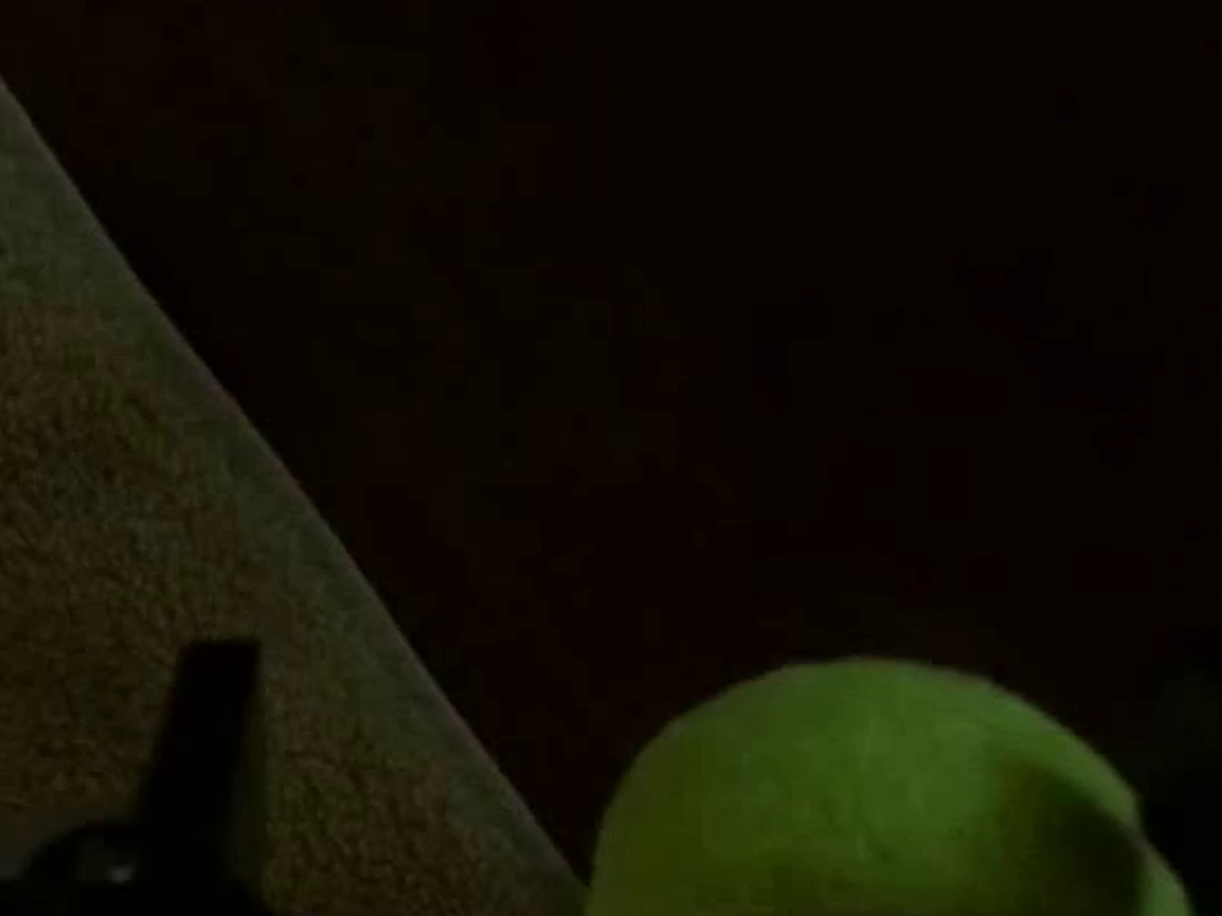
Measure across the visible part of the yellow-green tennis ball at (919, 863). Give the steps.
Real span ≈ 5.5 cm
Opposite edges: (594, 865), (1161, 863)
Span in the image = √((1161 - 594)² + (865 - 863)²) = 567 px
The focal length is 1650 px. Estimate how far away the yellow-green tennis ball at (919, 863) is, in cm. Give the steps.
Distance = focal length × real span / span in the image = 1650 × 5.5 / 567 = 16.0 cm
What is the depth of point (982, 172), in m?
0.193
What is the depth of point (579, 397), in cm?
21.1
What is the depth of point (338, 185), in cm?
21.8
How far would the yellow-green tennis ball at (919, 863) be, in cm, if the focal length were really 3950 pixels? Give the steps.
Distance = focal length × real span / span in the image = 3950 × 5.5 / 567 = 38.3 cm
